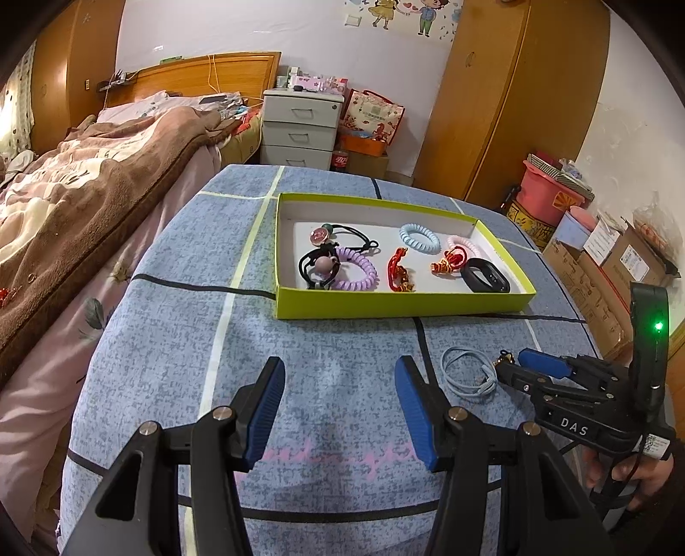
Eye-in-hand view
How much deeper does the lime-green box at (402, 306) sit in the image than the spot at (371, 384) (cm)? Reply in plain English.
Taking the spot at (371, 384) as the reference, the lime-green box at (402, 306) is farther away by 3.1 centimetres.

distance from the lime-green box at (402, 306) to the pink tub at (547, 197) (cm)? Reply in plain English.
From the lime-green box at (402, 306) to the pink tub at (547, 197) it is 109.1 centimetres.

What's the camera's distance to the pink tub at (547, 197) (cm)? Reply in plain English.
The pink tub at (547, 197) has a depth from the camera of 78.5 centimetres.

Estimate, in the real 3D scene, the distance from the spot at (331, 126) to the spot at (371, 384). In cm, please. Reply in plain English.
distance from the spot at (331, 126) to the spot at (371, 384) is roughly 130.9 centimetres

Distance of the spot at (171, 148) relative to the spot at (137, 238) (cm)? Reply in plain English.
Going straight from the spot at (137, 238) to the spot at (171, 148) covers 30.4 centimetres.

